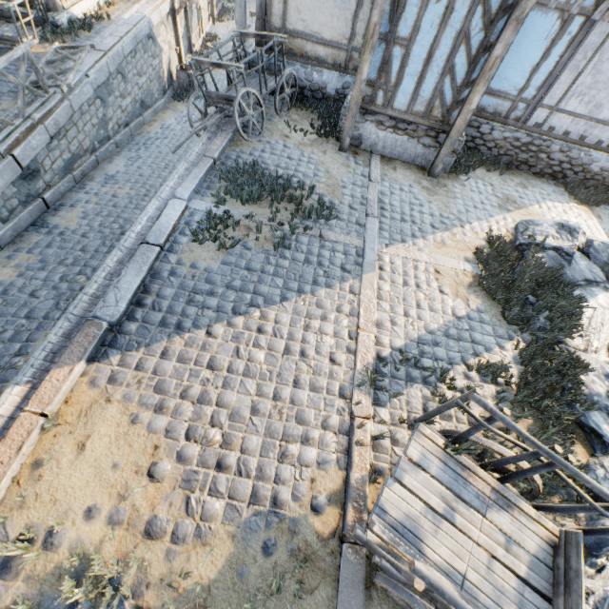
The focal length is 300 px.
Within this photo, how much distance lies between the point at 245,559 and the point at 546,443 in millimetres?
4467

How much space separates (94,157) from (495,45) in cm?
1086

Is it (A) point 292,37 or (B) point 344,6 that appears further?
(A) point 292,37

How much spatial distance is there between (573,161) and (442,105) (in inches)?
188

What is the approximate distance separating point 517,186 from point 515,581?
954 centimetres

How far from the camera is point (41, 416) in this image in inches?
145

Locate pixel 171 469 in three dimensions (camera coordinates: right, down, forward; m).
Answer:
(-1.61, 2.01, 3.70)

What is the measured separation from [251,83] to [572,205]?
9.84 meters

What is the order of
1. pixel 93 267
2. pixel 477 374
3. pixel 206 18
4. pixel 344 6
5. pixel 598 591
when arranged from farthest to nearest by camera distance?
pixel 206 18
pixel 344 6
pixel 93 267
pixel 477 374
pixel 598 591

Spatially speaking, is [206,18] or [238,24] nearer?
[238,24]

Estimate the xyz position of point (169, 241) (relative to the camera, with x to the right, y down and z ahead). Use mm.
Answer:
(-2551, -1199, 5770)

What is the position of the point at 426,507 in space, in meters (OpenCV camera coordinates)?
(1.24, 2.06, 3.09)

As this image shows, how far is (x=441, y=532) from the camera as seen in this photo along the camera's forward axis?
3.01m

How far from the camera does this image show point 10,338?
5.02 metres

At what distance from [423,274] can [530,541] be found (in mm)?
4378

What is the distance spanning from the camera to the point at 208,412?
13.6 feet

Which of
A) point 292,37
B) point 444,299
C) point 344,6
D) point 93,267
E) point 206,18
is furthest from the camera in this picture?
point 206,18

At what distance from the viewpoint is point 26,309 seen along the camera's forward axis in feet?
17.9

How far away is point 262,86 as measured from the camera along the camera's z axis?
7.97 metres

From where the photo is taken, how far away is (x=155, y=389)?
420 centimetres

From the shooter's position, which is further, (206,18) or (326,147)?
(206,18)

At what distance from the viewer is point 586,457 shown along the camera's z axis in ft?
15.0

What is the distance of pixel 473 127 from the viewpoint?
8.96m
